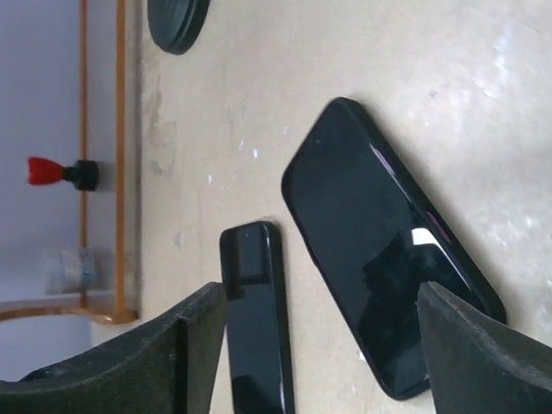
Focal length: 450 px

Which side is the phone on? Right.
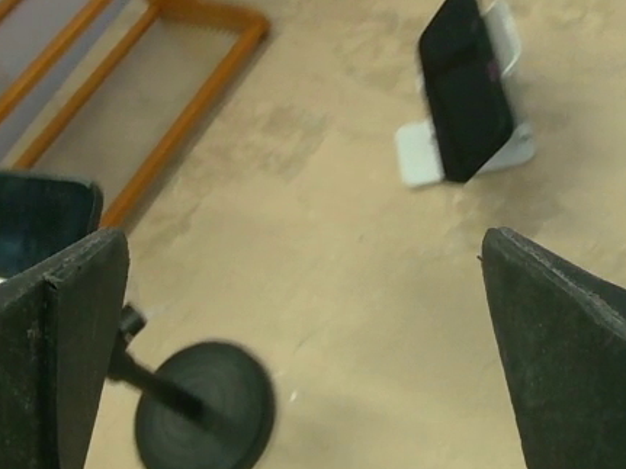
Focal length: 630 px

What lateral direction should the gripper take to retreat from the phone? Right.
